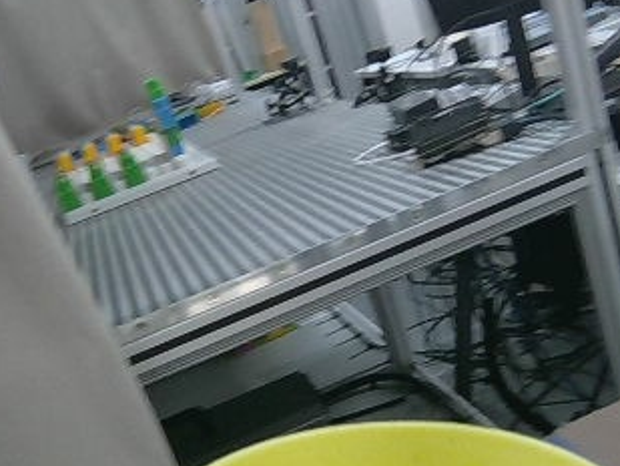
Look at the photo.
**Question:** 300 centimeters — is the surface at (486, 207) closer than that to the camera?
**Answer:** yes

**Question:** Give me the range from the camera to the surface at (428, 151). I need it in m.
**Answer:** It's 1.447 meters away.

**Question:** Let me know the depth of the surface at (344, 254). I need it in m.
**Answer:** Around 1.135 meters.

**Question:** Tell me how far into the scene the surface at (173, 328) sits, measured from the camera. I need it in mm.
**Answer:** Depth: 1088 millimeters.

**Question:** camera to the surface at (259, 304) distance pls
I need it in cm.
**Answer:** That's 112.7 centimeters.

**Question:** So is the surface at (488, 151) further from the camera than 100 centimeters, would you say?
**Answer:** yes

